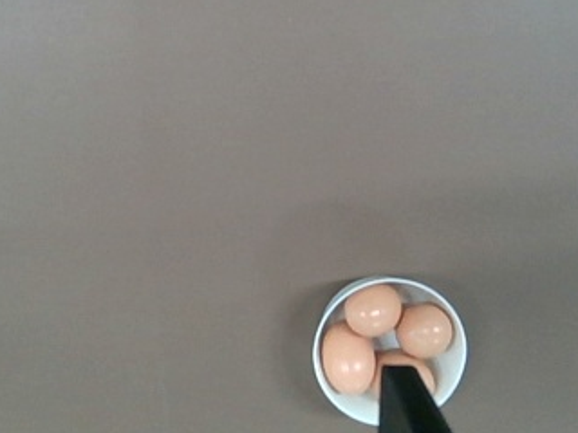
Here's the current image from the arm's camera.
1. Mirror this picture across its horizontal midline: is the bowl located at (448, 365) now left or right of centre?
right
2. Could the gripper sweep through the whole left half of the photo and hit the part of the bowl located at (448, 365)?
no
